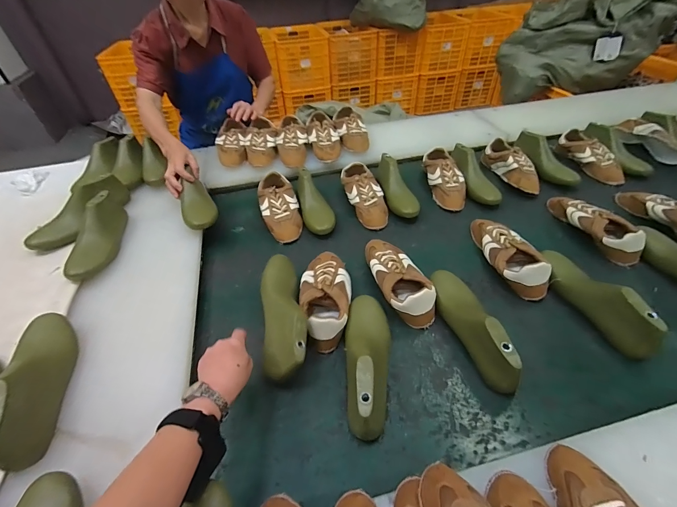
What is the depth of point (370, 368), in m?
0.510
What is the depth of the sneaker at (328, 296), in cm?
66.5
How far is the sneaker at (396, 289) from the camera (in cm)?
68.9
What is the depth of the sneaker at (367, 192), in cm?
90.9
